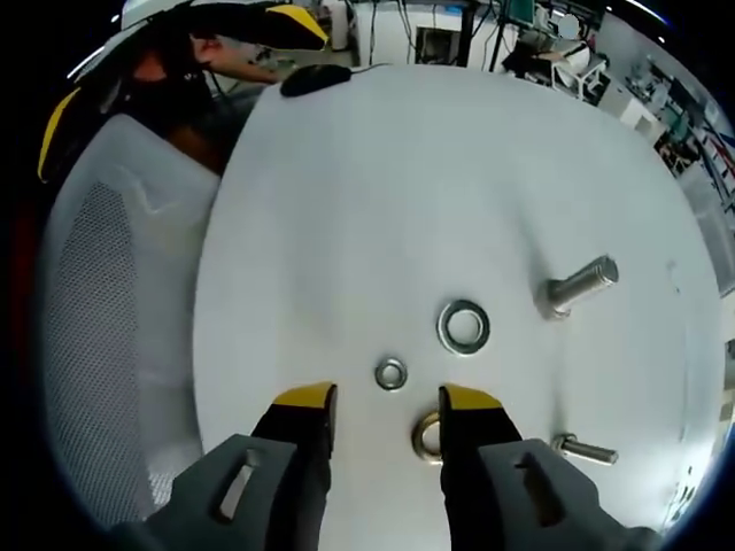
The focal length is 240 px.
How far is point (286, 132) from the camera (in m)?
0.230
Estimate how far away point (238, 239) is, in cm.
17.9
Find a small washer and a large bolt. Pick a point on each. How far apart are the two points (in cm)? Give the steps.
Small washer: pixel (391, 372), depth ≈ 13.9 cm
Large bolt: pixel (578, 285), depth ≈ 10.9 cm
Offset in the image plane ≈ 12.3 cm
Depth offset = 13.9 - 10.9 = 3.0 cm
Straight-line distance = √(offset in the image plane² + depth offset²) = √(12.3² + 3.0²) = 12.7 cm
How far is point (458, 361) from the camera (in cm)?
13.9
